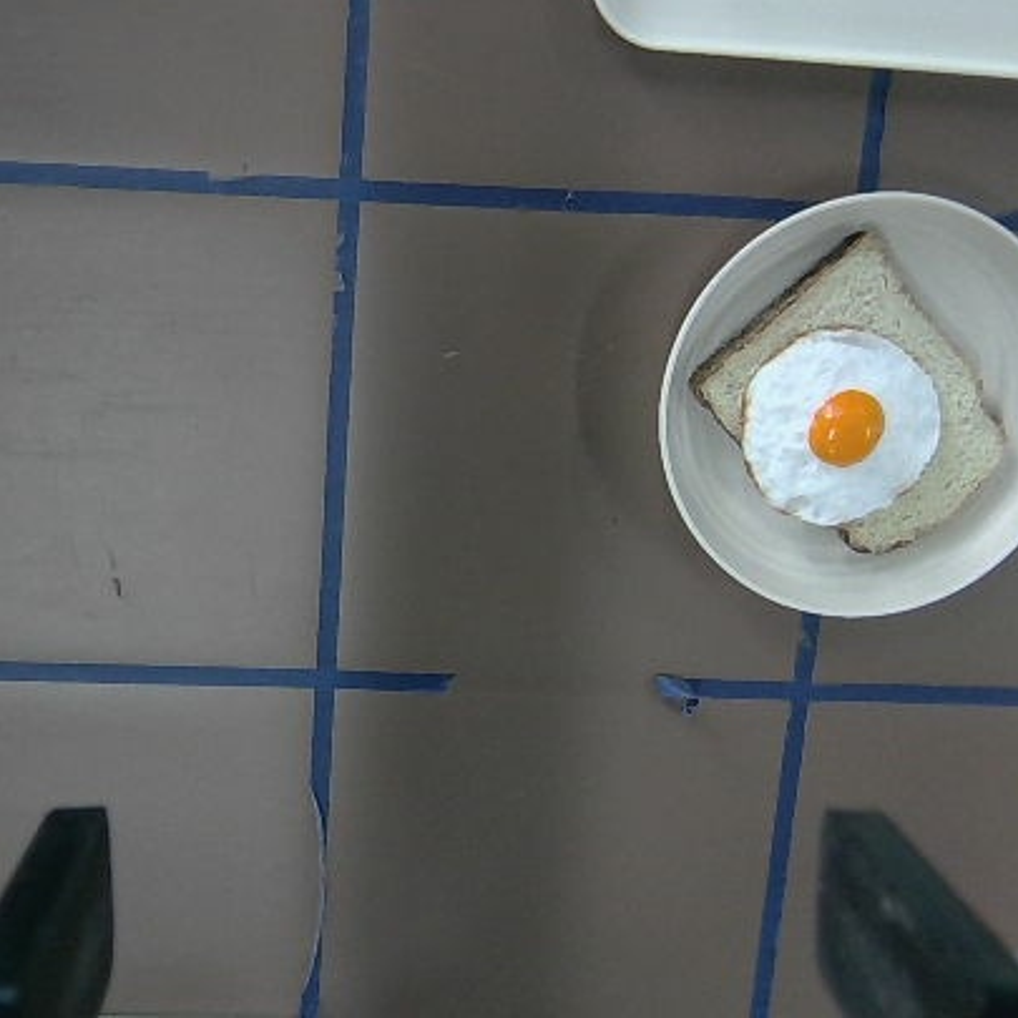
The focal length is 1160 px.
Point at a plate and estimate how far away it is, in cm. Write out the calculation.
Position in the image: (971, 270)
Edges: (870, 194), (870, 614)
Apparent size = 614 - 194 = 420 px
True size ≈ 19.8 cm
Depth = focal length * true size / apparent size = 1160 * 19.8 / 420 = 54.7 cm
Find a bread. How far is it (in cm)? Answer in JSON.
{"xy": [853, 287], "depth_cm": 53.2}
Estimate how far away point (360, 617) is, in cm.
57.3
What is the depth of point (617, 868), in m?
0.605
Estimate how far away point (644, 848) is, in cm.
60.3
